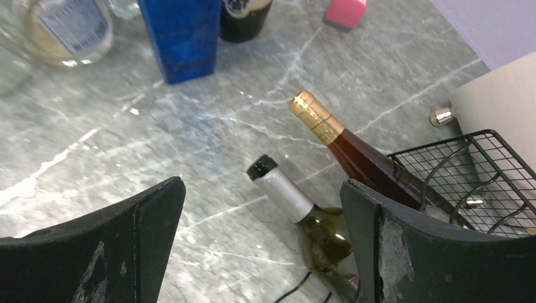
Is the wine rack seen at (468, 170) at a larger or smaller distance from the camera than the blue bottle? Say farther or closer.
farther
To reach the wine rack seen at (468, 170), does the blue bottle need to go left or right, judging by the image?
right
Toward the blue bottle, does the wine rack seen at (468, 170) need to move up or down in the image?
up
